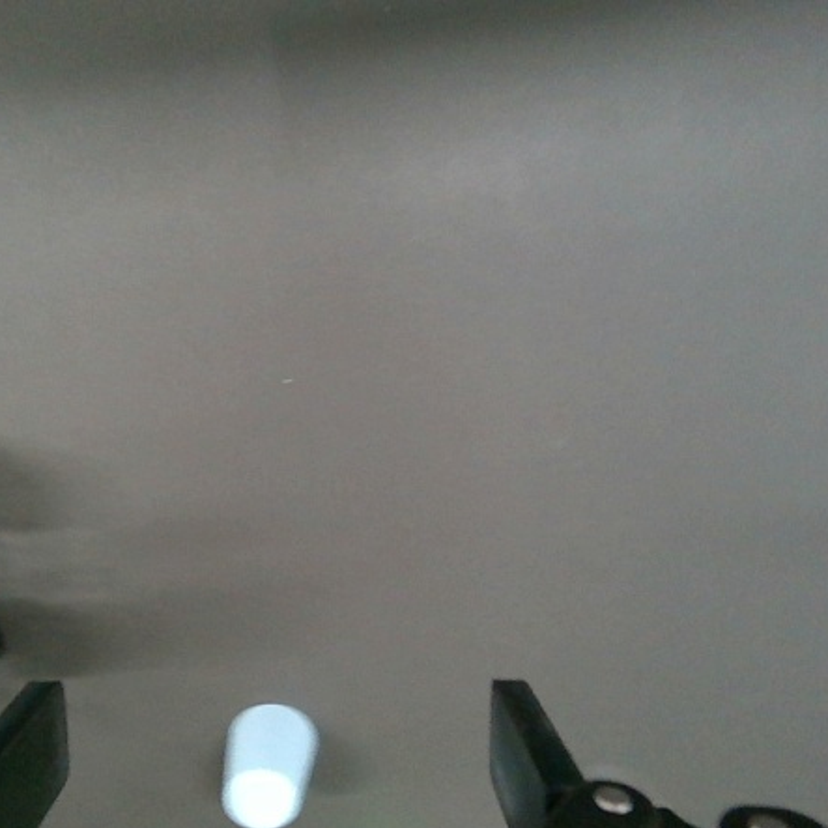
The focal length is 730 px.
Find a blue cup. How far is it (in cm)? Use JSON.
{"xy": [270, 767], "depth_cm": 57.2}
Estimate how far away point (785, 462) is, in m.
0.585
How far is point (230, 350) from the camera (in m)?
0.580
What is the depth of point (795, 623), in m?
0.617
